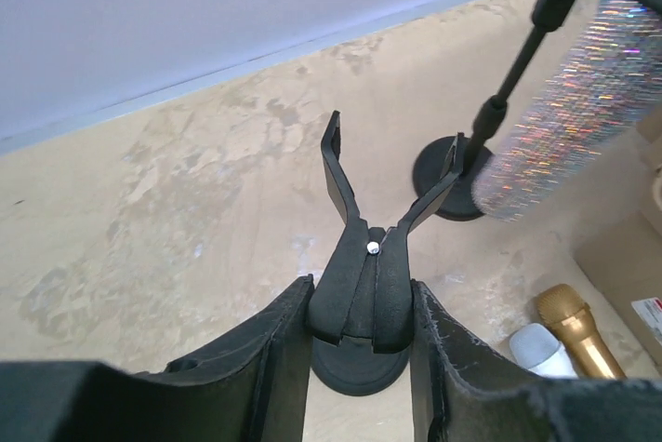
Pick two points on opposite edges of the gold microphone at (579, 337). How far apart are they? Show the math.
True size ≈ 3.7 cm
Opposite edges: (567, 348), (595, 325)
Size in the image = sqrt((595 - 567)^2 + (348 - 325)^2) = 36 px
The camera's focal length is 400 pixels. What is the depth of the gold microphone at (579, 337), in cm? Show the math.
Distance from the camera = focal length * true size / size in the image = 400 * 3.7 / 36 = 41.1 cm
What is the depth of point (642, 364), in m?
0.43
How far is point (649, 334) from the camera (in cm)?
40.6
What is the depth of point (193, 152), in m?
0.48
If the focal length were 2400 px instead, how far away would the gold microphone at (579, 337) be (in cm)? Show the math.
Distance from the camera = focal length * true size / size in the image = 2400 * 3.7 / 36 = 246.7 cm
